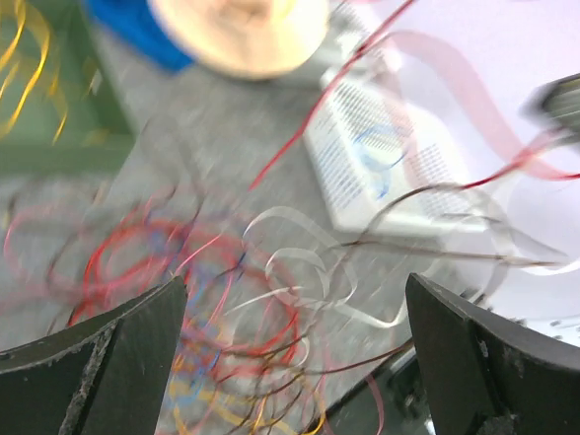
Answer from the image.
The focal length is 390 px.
Operator: From the jaws, how far left or right is the green box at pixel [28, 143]?
Robot: Left 21.4 cm.
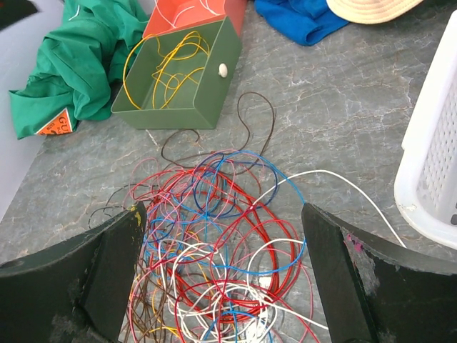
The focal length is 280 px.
Operator: From the jaws, how far left or right is the white basket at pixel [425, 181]?
Robot: Right 15.8 cm.
